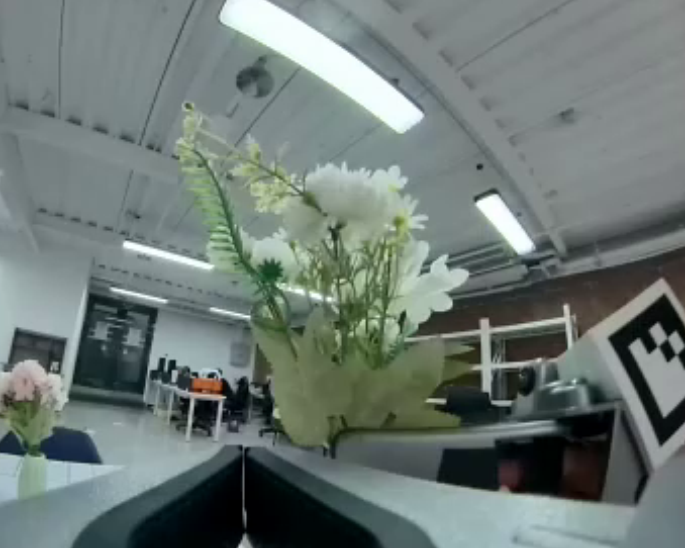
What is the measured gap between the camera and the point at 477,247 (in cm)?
409.4

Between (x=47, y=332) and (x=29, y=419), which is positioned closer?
(x=29, y=419)

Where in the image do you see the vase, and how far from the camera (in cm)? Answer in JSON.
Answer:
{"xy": [31, 472], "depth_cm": 28.0}

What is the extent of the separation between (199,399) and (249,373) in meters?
1.17

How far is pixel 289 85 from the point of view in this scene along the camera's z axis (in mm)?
1865

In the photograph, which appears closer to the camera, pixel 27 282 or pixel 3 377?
pixel 3 377

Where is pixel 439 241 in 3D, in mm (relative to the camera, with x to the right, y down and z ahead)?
(1229, -408, 3994)

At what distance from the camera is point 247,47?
5.117 ft

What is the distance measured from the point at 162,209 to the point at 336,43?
2.74 meters

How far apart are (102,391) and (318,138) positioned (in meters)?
4.68

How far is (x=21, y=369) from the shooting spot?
325 millimetres

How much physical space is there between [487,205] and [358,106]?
131.3cm

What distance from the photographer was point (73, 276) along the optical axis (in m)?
3.43

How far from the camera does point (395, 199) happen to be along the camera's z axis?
225 millimetres

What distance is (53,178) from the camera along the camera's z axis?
2272 mm

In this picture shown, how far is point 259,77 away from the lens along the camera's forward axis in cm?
139.3

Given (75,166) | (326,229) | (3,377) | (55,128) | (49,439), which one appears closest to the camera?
(326,229)

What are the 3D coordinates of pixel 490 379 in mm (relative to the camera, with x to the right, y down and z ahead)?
(1871, 1242, 3713)
